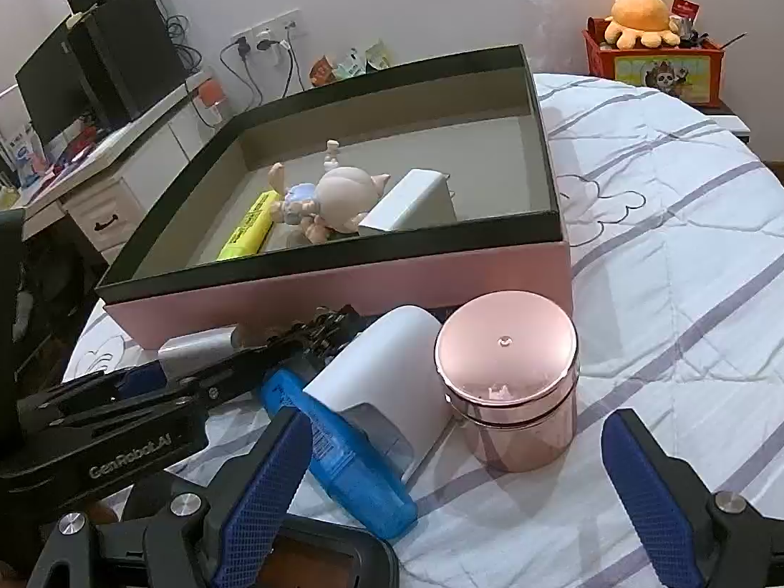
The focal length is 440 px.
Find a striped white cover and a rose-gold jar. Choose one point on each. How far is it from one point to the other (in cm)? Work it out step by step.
Striped white cover: at (678, 311), depth ≈ 18.3 cm
Rose-gold jar: at (510, 375), depth ≈ 12.7 cm
Offset across the image ≈ 8.7 cm
Depth offset = 18.3 - 12.7 = 5.6 cm
Distance = √(offset across the image² + depth offset²) = √(8.7² + 5.6²) = 10.3 cm
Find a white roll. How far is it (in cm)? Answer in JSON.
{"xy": [384, 382], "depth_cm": 14.7}
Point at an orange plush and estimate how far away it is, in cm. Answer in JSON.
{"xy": [649, 38], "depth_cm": 82.5}
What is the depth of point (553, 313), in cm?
13.9
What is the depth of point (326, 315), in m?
0.199
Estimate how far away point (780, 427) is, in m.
0.133
